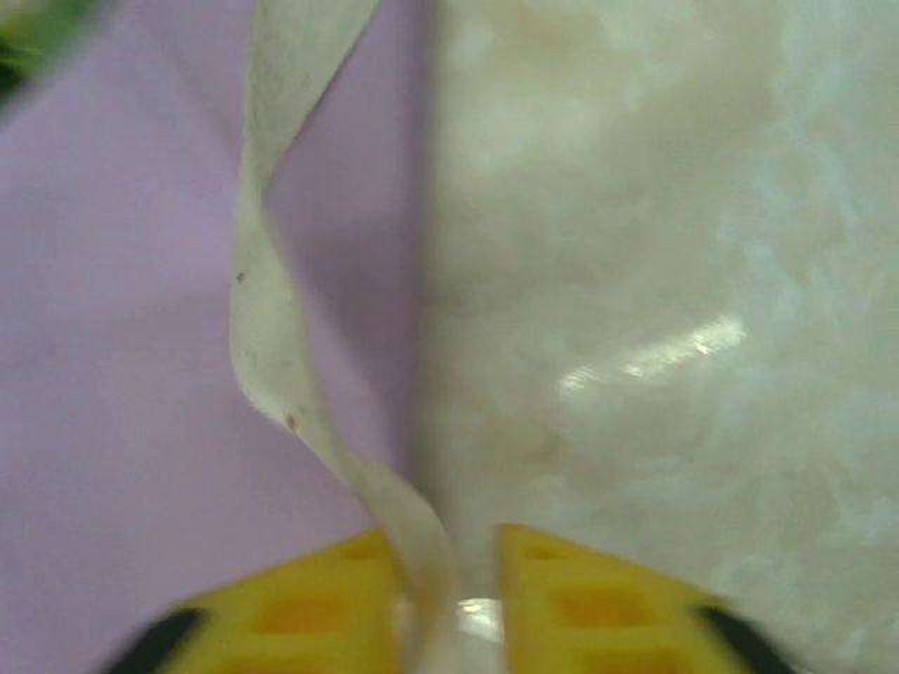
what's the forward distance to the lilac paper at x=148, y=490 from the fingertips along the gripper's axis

73 mm

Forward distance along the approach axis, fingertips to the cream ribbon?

129 mm

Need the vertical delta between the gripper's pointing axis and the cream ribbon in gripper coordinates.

Up by 84 mm

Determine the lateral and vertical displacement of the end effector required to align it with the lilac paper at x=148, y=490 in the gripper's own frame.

Left by 100 mm, down by 50 mm

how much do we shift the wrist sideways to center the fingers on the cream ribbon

Left by 46 mm

